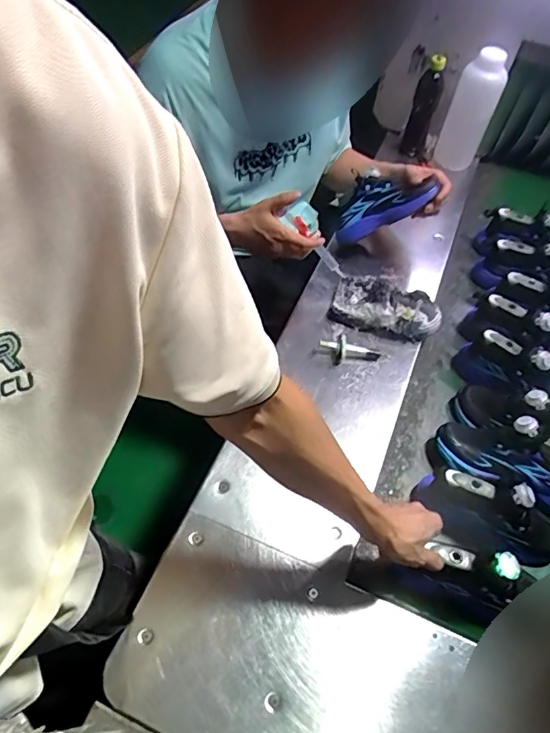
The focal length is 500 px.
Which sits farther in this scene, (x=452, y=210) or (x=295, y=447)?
(x=452, y=210)

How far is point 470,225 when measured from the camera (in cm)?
112.6

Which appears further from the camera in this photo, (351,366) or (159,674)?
(351,366)

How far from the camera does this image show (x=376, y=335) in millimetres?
900

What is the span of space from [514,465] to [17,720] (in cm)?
67.8

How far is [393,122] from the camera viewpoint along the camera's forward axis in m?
1.248

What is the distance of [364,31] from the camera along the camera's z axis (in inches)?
44.49

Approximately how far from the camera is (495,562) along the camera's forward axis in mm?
616

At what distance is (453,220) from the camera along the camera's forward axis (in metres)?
1.145

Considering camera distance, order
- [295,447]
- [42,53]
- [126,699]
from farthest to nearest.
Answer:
1. [126,699]
2. [295,447]
3. [42,53]

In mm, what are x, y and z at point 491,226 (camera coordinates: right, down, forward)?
(485, -312, 1109)

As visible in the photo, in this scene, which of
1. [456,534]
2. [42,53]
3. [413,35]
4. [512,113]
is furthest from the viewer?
[512,113]

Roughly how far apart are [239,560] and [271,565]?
0.044 meters

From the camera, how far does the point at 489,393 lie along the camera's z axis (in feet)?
2.802

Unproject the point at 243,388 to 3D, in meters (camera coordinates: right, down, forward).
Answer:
(-0.023, 0.016, 0.363)

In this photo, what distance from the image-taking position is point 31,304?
0.233 m

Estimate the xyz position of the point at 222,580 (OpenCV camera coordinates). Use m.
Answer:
(-0.070, 0.286, 0.663)

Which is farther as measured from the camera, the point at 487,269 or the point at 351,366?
the point at 487,269

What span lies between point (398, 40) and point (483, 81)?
23.4 cm

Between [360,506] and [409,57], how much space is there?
43.34 inches

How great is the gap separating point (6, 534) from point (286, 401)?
22.5 cm

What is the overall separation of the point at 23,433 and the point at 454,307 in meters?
0.905

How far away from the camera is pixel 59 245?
0.732 feet
